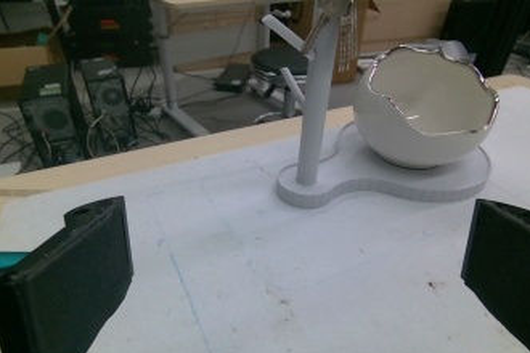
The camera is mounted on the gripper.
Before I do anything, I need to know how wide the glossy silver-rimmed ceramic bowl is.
For the glossy silver-rimmed ceramic bowl, the width is 0.13 m.

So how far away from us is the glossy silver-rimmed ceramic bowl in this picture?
From where the picture was taken, the glossy silver-rimmed ceramic bowl is about 0.40 m away.

